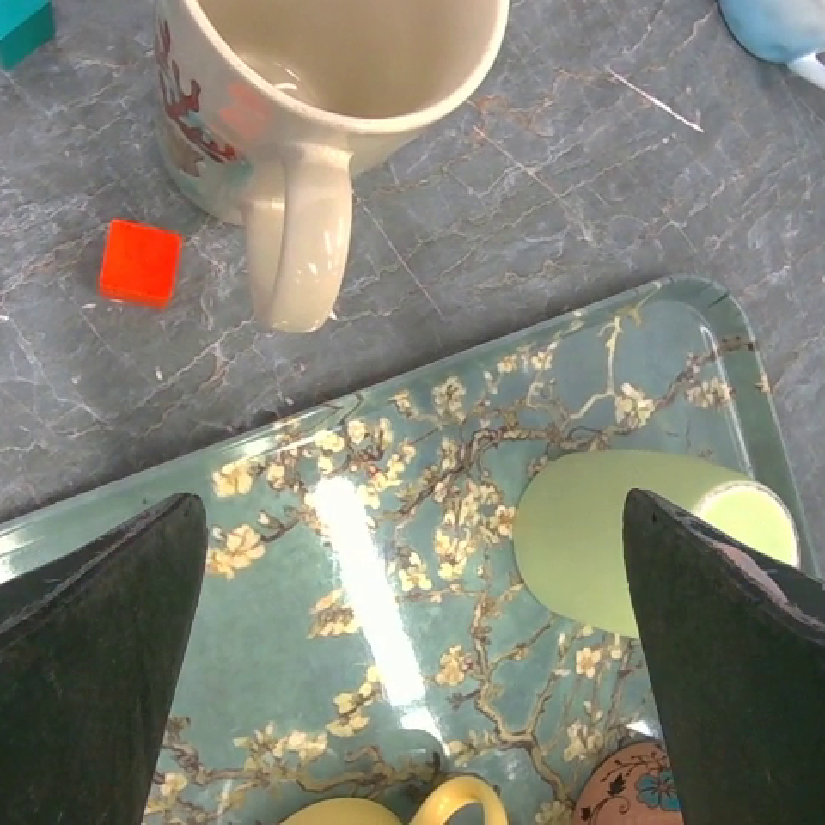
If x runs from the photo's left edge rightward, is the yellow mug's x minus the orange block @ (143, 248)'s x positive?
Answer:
yes
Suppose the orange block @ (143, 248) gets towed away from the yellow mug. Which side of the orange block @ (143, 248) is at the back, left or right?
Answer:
right
